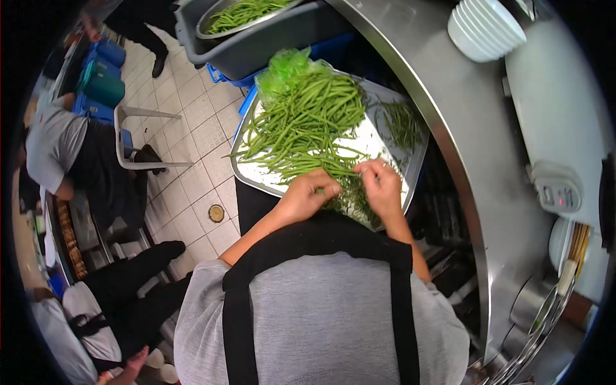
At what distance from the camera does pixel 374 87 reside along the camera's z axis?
0.444 meters

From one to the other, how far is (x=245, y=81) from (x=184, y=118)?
34.76 inches

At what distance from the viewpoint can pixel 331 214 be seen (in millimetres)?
354

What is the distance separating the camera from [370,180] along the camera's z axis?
319 millimetres

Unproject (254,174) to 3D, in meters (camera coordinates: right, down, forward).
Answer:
(-0.146, -0.070, 0.463)

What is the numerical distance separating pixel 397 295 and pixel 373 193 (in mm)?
169

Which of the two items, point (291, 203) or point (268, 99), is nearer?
point (291, 203)

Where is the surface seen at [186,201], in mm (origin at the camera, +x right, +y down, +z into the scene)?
(-793, -11, 1033)

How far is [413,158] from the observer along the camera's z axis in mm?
445

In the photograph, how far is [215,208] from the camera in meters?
1.054

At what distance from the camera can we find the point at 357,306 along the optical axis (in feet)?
0.614

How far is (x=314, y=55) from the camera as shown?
1.547 ft

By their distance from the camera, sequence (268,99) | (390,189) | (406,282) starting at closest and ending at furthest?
(406,282) → (390,189) → (268,99)

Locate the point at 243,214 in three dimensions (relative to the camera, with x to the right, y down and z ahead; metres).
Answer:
(-0.210, 0.033, 0.557)

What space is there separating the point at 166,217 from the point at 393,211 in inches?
52.63

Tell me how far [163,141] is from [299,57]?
1.151 metres

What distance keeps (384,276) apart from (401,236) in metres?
0.142

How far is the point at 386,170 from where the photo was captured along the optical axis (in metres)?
0.314

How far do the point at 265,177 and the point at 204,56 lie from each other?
0.320 metres

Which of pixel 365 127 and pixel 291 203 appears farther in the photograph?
pixel 365 127

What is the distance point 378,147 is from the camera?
45.7 centimetres

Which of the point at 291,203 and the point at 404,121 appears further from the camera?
the point at 404,121

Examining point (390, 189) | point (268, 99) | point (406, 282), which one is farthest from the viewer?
point (268, 99)
